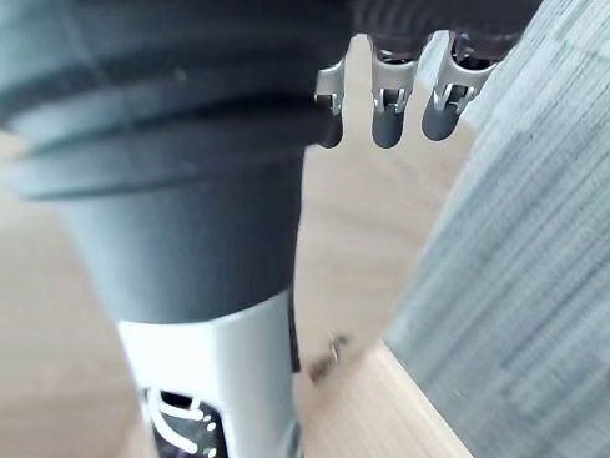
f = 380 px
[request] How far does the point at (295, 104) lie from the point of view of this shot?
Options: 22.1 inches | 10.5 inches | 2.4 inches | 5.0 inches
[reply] 2.4 inches
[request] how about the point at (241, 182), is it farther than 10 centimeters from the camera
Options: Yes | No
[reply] No
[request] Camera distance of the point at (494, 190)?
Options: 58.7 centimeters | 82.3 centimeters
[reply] 58.7 centimeters
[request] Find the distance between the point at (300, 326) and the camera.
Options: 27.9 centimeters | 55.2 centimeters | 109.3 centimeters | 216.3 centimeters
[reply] 55.2 centimeters
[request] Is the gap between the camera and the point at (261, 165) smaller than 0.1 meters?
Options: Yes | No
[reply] Yes
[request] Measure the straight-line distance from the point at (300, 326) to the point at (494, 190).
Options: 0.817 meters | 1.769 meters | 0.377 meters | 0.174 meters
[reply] 0.377 meters
